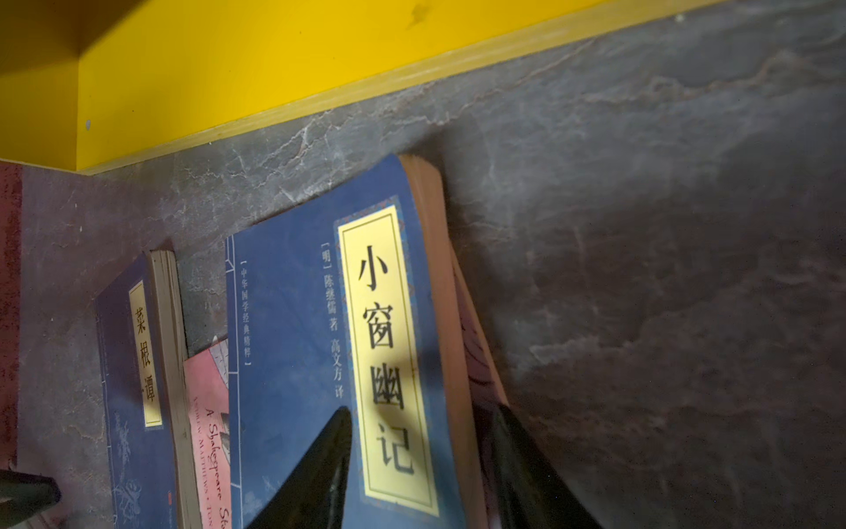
Q: Are the robot's fingers to the right of the navy book at (345, 327)? Yes or no?
A: Yes.
Q: In which horizontal direction in the image must the pink book at (207, 388) be moved to line up with the gripper?
A: right
Q: In the wrist camera image, does the pink book at (207, 388) need to be moved right or left to be at the yellow label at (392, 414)?
A: right
Q: relative to the camera, is the pink book at (207, 388) farther or closer than the navy book at (345, 327)?
A: farther
Q: Which vertical image direction should the gripper follow to keep its distance from the navy book at (345, 327)?
A: down
Q: The pink book at (207, 388) stays put; to reach it, must the yellow label move farther from the camera or closer to it?
A: farther
Q: To be placed on the yellow label, does the navy book at (345, 327) have to go down or up in the frame?
A: down
